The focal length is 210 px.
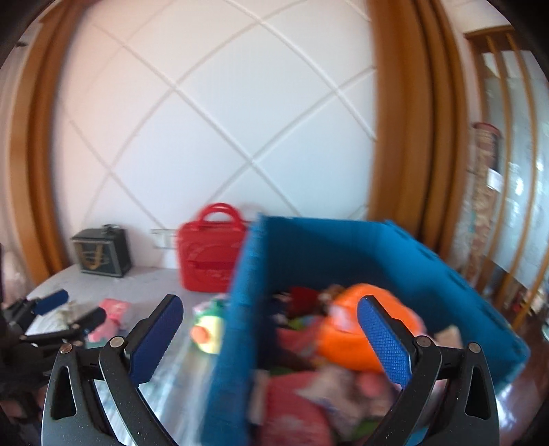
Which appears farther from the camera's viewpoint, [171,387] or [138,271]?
[138,271]

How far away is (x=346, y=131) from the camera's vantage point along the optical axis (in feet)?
2.042

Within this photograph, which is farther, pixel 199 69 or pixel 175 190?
pixel 175 190

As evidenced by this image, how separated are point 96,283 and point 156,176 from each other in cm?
54.2

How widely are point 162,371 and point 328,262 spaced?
1.704ft

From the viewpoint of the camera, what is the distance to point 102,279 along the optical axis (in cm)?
70.2

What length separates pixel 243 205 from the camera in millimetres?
732

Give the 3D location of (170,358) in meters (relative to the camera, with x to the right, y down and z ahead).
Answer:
(-0.271, 0.328, 0.451)

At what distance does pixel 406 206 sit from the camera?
647mm

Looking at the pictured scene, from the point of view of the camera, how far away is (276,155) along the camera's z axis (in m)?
0.657

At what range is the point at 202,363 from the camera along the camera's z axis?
0.454 m

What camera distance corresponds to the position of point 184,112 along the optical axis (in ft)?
1.915

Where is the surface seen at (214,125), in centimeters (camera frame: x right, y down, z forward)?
(-18.6, -36.6, 61.0)

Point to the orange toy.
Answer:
(347, 329)

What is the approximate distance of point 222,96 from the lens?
0.565 metres

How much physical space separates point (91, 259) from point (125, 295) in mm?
288

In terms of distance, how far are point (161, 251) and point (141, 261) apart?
0.135 m

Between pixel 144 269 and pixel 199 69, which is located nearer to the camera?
pixel 199 69
